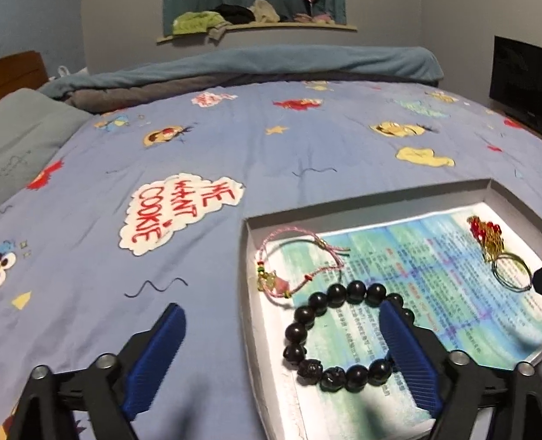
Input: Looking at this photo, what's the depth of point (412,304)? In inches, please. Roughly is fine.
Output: Around 7 inches.
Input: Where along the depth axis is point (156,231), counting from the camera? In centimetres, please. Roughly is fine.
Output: Point (156,231) sits about 27 centimetres away.
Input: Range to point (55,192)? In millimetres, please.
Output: Roughly 363 millimetres from the viewpoint.
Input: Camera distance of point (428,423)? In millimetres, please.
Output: Approximately 98 millimetres.
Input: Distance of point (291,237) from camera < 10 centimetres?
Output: no
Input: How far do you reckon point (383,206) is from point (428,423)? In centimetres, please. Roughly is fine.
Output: It comes to 19 centimetres.
